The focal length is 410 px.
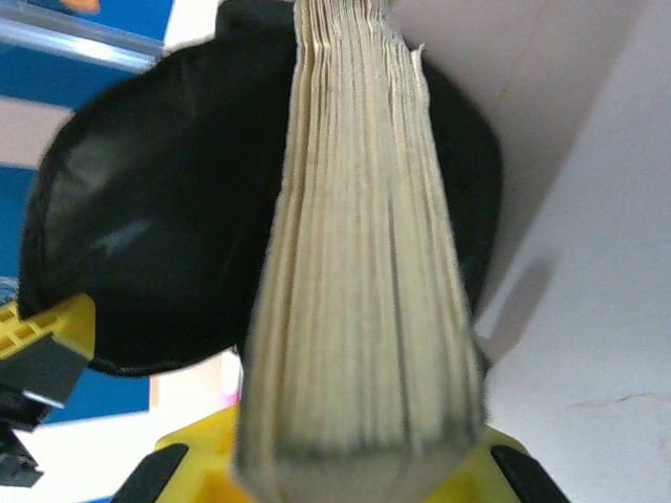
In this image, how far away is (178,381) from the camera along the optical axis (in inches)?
28.53

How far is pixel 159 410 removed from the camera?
0.706 meters

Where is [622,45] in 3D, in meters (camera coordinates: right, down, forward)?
(0.135, -0.096, 0.190)

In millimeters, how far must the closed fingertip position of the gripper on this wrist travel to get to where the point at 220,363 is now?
722

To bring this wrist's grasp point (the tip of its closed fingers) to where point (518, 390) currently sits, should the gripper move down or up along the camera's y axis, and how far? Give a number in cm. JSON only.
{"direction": "down", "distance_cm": 4.5}

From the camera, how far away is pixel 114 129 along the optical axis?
23.9 cm

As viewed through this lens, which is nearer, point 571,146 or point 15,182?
point 571,146

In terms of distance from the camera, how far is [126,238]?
0.819ft

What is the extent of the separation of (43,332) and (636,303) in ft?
1.016

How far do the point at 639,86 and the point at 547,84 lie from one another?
0.047 meters

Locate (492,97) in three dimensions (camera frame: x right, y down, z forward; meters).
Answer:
(0.099, -0.096, 0.255)

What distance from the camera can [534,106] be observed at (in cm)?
22.9

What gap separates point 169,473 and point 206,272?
22.7 centimetres

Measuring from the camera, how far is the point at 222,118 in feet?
0.800

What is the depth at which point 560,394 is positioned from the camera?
0.686ft

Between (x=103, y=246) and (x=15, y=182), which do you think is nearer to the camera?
(x=103, y=246)

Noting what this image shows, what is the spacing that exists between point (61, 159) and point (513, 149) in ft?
0.874

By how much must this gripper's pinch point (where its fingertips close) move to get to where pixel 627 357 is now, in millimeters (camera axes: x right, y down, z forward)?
(131, 14, 89)

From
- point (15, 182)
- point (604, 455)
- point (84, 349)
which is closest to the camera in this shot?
point (604, 455)

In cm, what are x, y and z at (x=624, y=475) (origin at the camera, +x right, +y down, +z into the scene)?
(13.0, 10.0, 18.2)

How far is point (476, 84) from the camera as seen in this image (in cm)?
26.6

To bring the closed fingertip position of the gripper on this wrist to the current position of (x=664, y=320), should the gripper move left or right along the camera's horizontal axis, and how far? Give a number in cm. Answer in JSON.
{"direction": "right", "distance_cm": 13.8}

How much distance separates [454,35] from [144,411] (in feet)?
2.345

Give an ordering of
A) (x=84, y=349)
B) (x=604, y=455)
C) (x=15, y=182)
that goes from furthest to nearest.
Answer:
1. (x=15, y=182)
2. (x=84, y=349)
3. (x=604, y=455)

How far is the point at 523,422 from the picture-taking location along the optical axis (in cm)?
22.7

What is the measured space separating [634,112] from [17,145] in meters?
0.806
